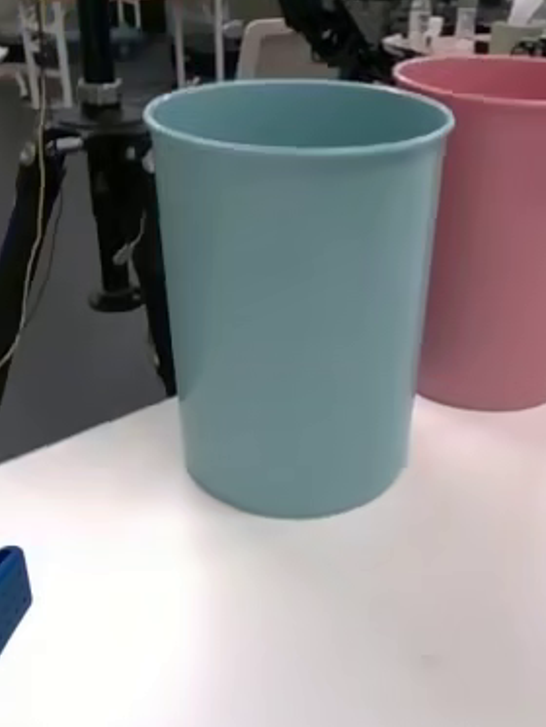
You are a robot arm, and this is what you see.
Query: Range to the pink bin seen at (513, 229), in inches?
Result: 18.5 in
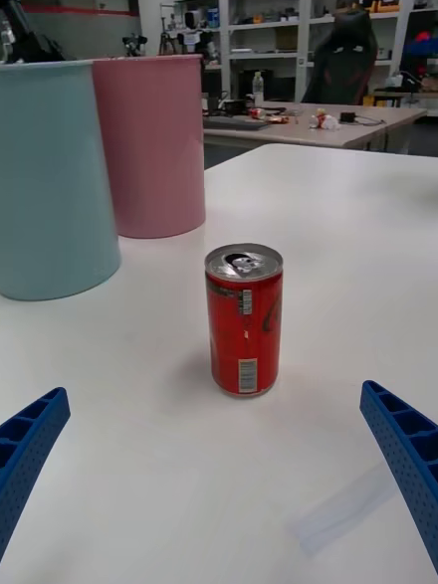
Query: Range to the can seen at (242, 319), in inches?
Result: 9.9 in
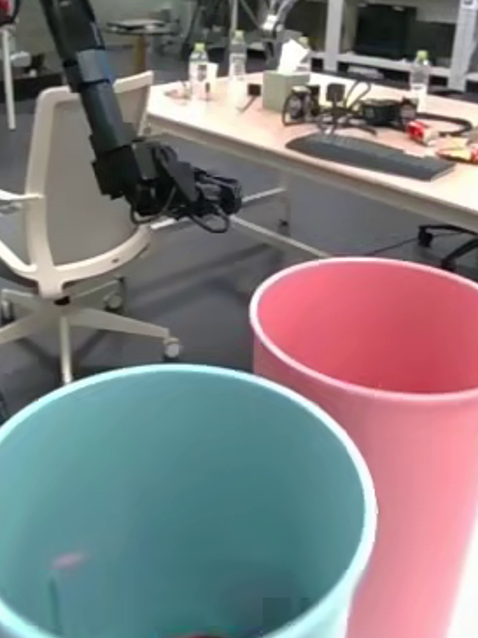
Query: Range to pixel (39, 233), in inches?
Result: 70.0 in
